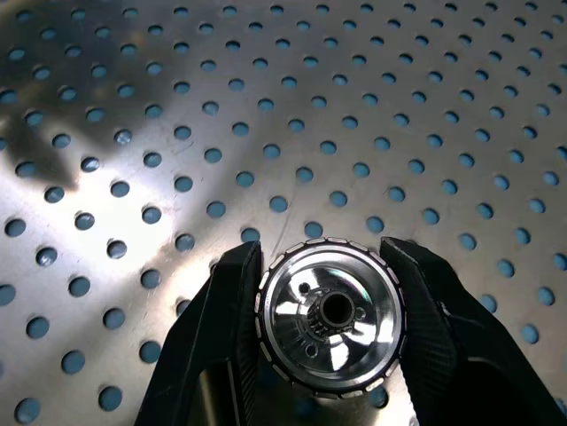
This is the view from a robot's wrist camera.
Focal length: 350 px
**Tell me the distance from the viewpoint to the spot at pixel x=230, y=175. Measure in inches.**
5.1 inches

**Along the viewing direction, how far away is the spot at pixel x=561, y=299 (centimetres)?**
12.3 centimetres

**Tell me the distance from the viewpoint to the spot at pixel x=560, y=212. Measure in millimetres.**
135 millimetres

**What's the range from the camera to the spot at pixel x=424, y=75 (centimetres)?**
15.6 centimetres

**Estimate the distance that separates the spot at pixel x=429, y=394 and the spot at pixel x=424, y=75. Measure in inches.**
5.3 inches

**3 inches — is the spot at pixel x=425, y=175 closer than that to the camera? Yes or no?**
no

